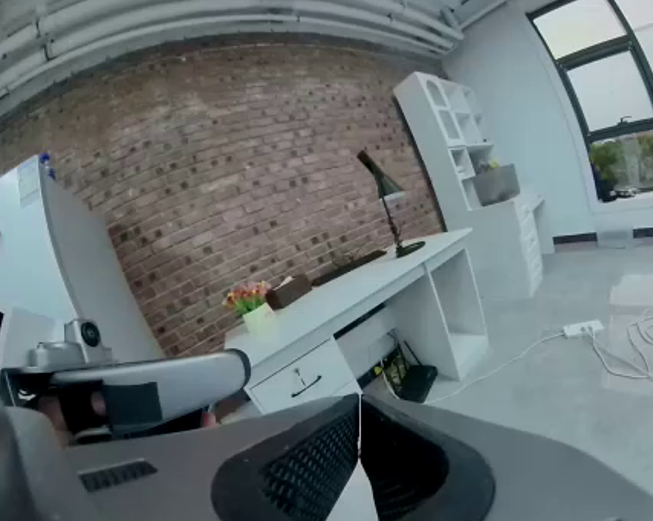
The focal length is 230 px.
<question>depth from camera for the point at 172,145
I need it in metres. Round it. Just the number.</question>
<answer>1.05</answer>
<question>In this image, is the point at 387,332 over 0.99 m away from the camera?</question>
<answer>Yes.</answer>
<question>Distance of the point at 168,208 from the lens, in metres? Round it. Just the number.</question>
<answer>1.04</answer>
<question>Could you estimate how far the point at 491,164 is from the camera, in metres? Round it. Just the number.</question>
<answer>1.88</answer>
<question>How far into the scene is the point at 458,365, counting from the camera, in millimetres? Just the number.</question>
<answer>980</answer>
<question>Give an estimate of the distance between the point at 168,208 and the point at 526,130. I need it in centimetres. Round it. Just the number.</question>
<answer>306</answer>
